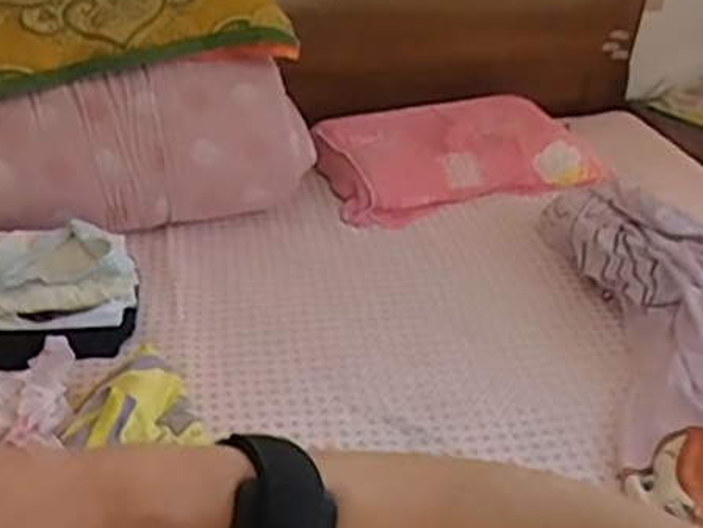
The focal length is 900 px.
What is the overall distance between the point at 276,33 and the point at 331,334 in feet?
2.180

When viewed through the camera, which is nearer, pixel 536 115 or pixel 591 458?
pixel 591 458

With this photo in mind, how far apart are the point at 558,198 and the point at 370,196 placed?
0.400 m

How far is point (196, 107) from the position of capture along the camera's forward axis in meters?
1.780

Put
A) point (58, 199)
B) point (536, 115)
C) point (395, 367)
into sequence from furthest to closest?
point (536, 115), point (58, 199), point (395, 367)

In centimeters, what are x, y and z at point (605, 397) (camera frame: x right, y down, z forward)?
(41.2, 21.6, 146.3)

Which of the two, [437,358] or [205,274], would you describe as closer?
[437,358]

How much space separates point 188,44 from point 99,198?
368 millimetres

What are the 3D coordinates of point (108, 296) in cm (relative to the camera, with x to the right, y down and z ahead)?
(-40.4, 5.5, 148.1)

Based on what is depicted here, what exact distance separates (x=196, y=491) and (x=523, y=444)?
1.216 m

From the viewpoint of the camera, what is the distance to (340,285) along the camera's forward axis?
1.728 m

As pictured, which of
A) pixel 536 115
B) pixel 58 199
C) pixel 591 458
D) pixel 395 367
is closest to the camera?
pixel 591 458

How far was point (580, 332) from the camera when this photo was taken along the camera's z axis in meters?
1.577

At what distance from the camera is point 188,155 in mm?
1808

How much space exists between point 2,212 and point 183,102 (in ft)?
1.331

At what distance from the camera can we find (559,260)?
70.25 inches

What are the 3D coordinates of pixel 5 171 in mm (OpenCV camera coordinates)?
(-643, -172, 1651)

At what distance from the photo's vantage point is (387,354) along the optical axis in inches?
61.02

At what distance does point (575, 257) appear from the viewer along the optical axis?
1759 mm

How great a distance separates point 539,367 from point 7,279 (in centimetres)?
89.1

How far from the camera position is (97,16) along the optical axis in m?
1.753

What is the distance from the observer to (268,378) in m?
1.480

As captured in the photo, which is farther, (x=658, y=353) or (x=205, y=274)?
(x=205, y=274)
